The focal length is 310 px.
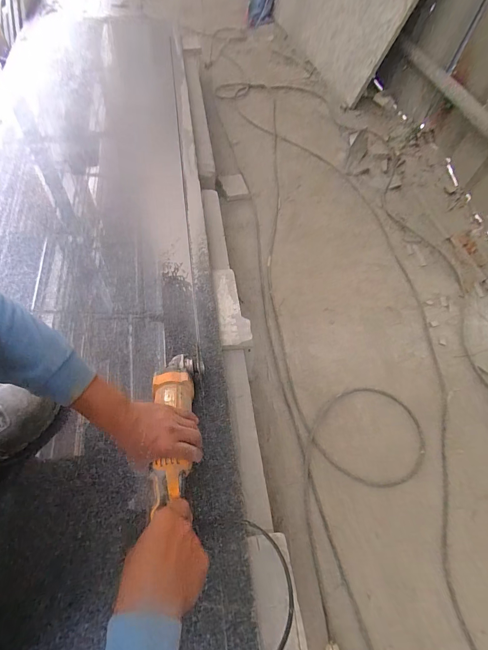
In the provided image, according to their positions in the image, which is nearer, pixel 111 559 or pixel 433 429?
pixel 111 559

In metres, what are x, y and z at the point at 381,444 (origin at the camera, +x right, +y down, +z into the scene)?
(0.342, 0.314, 0.785)

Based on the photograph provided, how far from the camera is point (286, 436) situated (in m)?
0.764

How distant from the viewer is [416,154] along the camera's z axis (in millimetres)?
1648

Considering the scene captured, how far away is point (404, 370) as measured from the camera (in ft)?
3.073

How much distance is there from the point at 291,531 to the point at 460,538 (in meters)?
0.391

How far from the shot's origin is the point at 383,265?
3.870ft

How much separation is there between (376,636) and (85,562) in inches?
23.13

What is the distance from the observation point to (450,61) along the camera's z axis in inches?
68.14

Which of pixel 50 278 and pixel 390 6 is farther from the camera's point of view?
pixel 390 6

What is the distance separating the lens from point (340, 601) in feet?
1.914

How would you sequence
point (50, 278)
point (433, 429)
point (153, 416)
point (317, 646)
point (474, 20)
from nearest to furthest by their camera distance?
point (153, 416)
point (317, 646)
point (50, 278)
point (433, 429)
point (474, 20)

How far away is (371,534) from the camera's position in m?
0.681

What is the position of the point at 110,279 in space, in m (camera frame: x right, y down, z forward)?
(-0.343, -0.106, 0.766)

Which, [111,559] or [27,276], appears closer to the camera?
[111,559]

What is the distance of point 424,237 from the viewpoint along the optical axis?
129.5cm

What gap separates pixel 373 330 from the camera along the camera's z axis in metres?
1.005

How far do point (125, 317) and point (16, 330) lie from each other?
0.369 m

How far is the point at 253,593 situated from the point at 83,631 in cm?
25.5

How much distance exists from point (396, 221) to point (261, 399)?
0.986 m

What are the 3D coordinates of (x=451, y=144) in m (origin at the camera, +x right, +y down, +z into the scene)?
(0.939, -0.804, 1.629)

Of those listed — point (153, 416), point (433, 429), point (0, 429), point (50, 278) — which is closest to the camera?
point (153, 416)

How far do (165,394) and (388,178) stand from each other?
4.833ft
